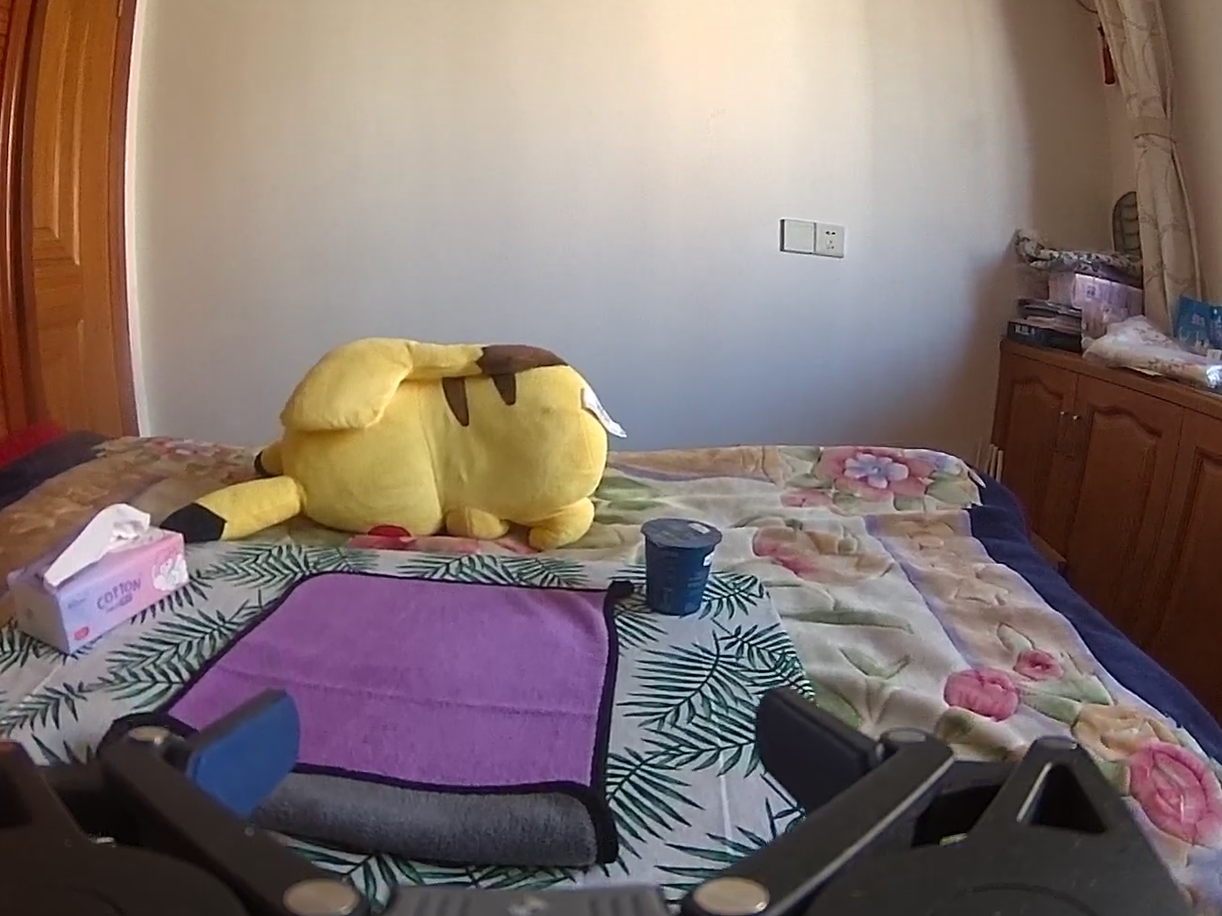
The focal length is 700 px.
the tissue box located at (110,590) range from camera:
51.0cm
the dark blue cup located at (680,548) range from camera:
55.8cm
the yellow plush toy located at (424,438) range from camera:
77.6cm
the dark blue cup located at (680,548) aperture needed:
5.4cm
